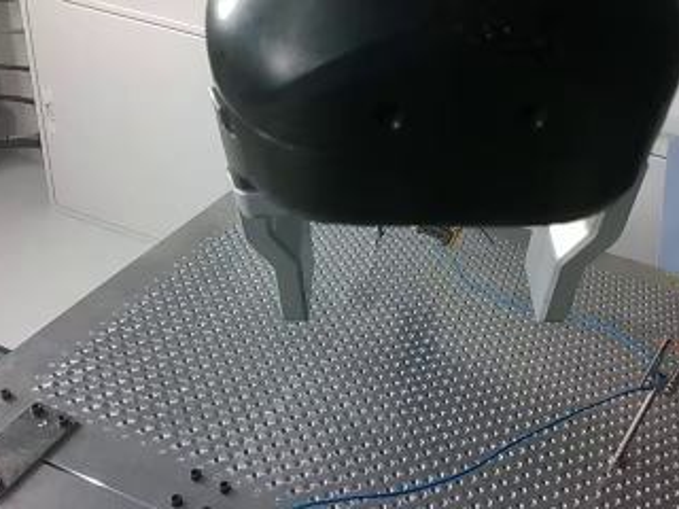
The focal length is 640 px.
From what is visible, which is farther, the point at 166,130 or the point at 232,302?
the point at 166,130

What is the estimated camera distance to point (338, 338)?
0.781 meters

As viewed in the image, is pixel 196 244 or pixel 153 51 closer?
pixel 196 244

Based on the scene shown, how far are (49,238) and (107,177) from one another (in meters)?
0.269

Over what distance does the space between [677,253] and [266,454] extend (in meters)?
0.818

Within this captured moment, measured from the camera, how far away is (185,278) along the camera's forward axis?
0.844 m

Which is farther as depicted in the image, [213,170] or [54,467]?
[213,170]

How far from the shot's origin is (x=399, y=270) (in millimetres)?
925

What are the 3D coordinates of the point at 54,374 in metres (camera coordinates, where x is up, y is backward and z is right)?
(-0.123, -0.677, -0.291)

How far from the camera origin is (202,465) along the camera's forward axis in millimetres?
603

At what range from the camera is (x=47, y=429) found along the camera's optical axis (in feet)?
2.017

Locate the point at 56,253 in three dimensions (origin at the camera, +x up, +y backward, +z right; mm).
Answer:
(2, -1955, -830)

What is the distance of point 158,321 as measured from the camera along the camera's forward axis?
2.522 feet

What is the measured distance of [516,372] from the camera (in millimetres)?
766

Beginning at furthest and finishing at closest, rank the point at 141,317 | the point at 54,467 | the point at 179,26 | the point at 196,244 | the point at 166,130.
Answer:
the point at 166,130 > the point at 179,26 > the point at 196,244 > the point at 141,317 > the point at 54,467

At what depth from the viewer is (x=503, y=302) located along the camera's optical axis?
0.887m

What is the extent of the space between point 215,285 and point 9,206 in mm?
1586

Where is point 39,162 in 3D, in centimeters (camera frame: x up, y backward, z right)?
(32.9, -239.5, -107.1)

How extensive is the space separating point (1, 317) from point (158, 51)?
31.08 inches

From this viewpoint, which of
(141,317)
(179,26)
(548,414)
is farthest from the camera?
(179,26)

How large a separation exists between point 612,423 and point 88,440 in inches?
21.73

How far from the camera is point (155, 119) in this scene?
1798 mm

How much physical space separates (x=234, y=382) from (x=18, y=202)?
69.37 inches
